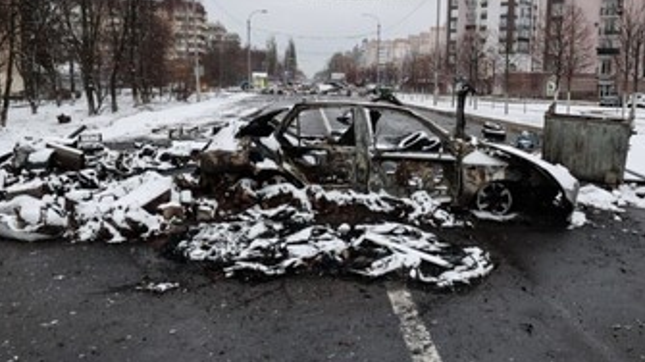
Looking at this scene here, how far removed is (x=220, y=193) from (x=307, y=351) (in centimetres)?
372

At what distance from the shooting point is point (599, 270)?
519cm

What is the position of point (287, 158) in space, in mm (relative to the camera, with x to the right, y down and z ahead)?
(-421, -313, 7069)

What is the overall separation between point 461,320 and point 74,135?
9542 millimetres

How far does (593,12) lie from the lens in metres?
60.0

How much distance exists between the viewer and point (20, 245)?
245 inches

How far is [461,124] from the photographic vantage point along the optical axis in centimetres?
740

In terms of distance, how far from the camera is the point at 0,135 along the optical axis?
1885 cm

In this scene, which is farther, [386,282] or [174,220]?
[174,220]

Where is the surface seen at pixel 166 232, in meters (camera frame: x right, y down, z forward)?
(-1.75, 0.55, 6.45)

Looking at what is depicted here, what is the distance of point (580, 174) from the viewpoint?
9119mm

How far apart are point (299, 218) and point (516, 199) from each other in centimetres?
296

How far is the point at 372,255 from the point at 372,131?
81.2 inches

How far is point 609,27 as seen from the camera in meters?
59.4

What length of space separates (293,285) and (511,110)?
29223mm

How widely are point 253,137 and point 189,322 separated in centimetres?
355

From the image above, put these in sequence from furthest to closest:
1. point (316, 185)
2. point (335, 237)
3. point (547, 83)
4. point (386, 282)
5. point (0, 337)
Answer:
point (547, 83) → point (316, 185) → point (335, 237) → point (386, 282) → point (0, 337)

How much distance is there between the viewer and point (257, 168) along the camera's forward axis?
6.95 m

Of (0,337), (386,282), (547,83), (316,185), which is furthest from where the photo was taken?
(547,83)

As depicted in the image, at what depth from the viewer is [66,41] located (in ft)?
114

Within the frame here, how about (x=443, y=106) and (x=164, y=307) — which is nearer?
(x=164, y=307)

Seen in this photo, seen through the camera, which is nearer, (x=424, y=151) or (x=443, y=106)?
(x=424, y=151)

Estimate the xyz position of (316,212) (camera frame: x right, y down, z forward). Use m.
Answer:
(-0.04, 0.37, 6.74)
